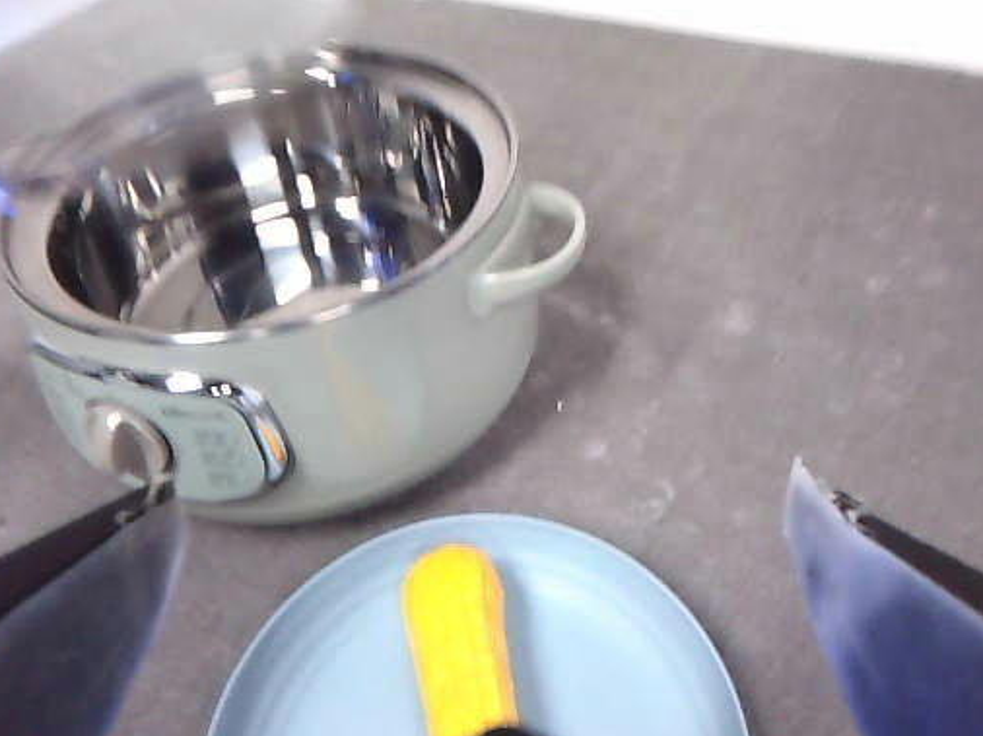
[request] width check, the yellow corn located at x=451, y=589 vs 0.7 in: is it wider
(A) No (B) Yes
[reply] B
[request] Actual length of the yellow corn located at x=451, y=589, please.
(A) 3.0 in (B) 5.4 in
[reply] A
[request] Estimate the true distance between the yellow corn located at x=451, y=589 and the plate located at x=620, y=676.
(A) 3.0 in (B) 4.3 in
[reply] A
